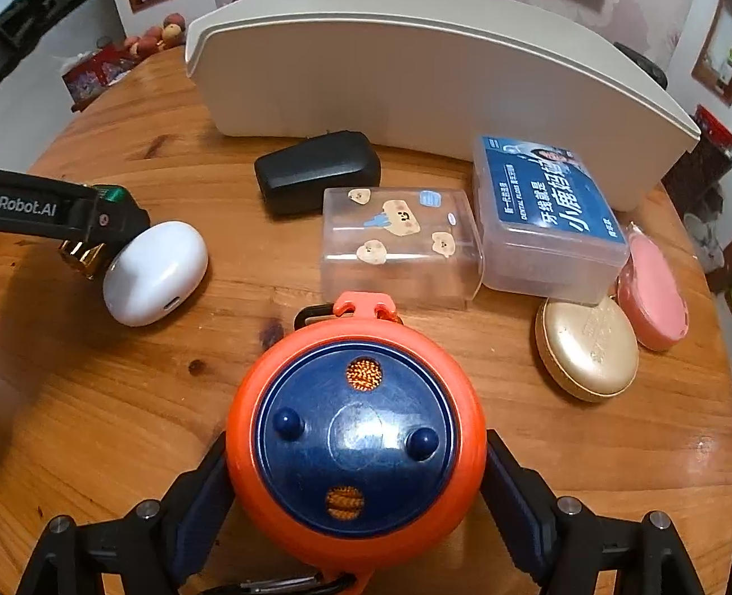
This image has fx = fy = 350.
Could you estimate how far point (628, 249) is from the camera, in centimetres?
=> 10.1 centimetres
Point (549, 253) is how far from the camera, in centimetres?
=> 11.1 centimetres
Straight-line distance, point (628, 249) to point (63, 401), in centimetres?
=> 25.0 centimetres
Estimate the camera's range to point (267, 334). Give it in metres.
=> 0.133 metres
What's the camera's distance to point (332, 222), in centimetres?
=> 12.8 centimetres
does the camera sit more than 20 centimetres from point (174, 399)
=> no
